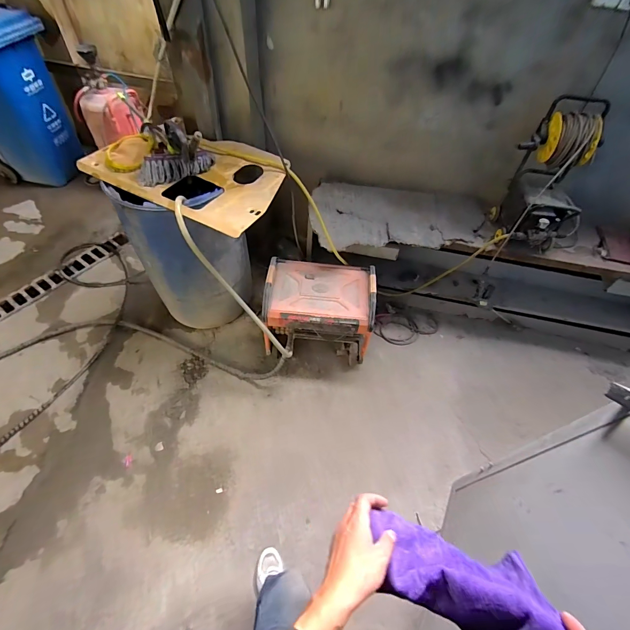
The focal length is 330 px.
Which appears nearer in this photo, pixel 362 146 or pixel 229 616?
pixel 229 616

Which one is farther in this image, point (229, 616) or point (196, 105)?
point (196, 105)

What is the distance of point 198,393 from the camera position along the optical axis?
1794 mm

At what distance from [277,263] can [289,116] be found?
758 millimetres

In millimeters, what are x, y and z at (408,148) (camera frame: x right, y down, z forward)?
(487, -864, 1729)

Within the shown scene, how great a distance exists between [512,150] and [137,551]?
2404 millimetres

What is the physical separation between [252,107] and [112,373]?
1.56 m

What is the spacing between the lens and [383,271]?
2028 mm

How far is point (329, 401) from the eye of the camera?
5.733ft

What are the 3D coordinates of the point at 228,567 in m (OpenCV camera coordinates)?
(-0.352, 1.026, 1.356)

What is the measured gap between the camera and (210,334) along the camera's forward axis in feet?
6.57

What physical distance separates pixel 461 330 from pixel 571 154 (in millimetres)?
984

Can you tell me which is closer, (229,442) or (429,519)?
(429,519)

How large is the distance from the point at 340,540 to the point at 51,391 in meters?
1.96

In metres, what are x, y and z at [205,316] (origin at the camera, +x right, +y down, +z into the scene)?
(-0.626, 0.011, 1.900)

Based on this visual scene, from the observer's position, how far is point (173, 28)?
4.256ft

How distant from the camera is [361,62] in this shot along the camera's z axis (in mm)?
1522

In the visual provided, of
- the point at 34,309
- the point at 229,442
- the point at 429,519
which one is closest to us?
the point at 429,519

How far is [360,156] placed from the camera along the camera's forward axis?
182.4 cm

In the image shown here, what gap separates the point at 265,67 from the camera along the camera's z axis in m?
1.56

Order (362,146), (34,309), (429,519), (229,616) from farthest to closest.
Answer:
(34,309) → (362,146) → (429,519) → (229,616)

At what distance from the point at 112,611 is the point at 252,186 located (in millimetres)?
1749

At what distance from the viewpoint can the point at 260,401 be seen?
1.74 m
